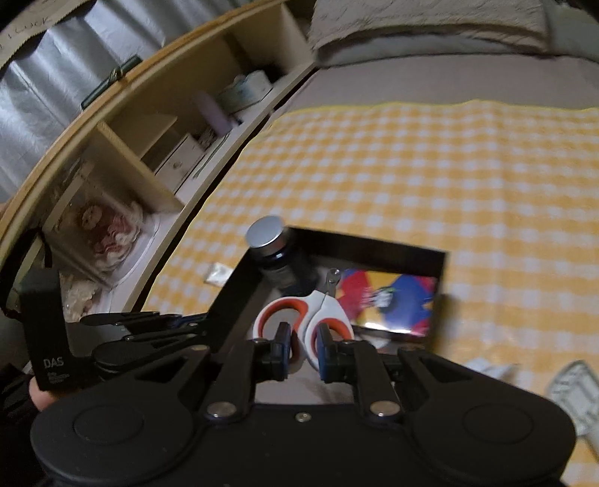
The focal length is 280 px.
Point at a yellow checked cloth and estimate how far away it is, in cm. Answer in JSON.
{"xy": [496, 185], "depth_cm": 28.9}
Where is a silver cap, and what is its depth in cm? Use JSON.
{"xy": [267, 234], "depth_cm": 26.3}
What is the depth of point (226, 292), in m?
0.28
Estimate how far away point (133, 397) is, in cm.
5.3
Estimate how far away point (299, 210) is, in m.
0.41
